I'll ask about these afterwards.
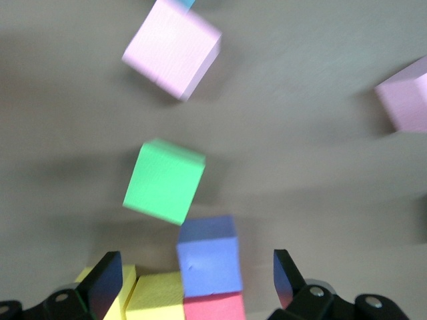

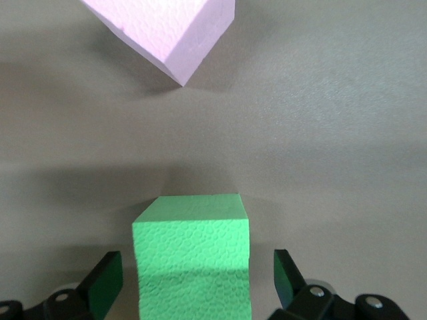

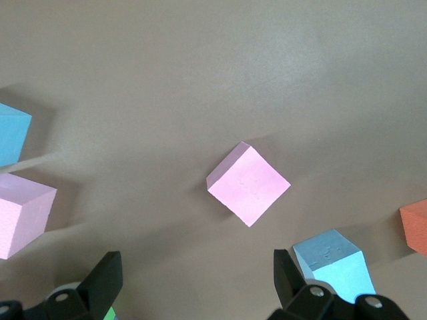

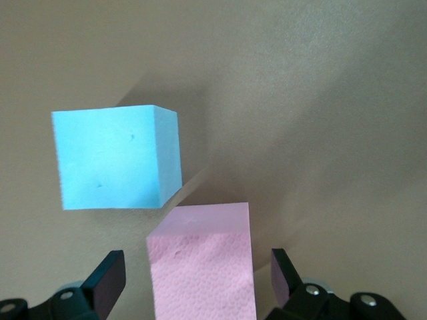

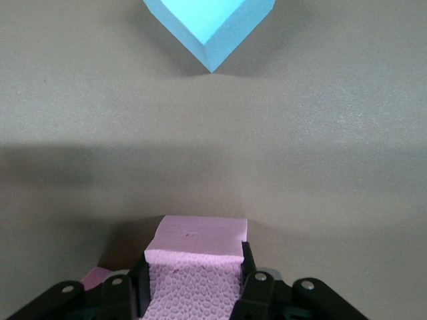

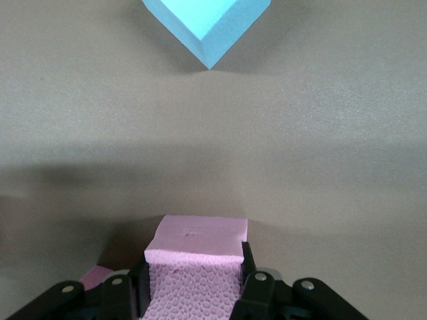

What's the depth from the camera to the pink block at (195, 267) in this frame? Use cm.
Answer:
12.8 cm.
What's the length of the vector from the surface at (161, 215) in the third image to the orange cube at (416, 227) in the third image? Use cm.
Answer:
32.3 cm.
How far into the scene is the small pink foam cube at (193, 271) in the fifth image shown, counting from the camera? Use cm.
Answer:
12.8 cm.
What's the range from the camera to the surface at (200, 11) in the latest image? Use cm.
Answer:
12.0 cm.
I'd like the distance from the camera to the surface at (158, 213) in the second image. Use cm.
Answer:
14.7 cm.
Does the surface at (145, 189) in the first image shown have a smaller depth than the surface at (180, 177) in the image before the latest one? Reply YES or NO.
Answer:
NO.
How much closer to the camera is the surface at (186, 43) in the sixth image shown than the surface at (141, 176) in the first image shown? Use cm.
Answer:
7.1 cm.
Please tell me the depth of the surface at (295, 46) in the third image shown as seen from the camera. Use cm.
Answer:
30.3 cm.
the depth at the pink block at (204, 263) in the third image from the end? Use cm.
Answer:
14.6 cm.
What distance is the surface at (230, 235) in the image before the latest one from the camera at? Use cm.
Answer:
15.3 cm.
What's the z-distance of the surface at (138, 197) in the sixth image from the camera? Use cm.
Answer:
18.9 cm.
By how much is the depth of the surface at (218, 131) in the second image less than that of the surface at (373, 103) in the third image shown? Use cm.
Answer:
13.3 cm.
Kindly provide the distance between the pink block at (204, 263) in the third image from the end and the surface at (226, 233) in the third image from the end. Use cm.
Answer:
2.1 cm.
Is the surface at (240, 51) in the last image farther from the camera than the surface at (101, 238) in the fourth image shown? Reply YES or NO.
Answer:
NO.
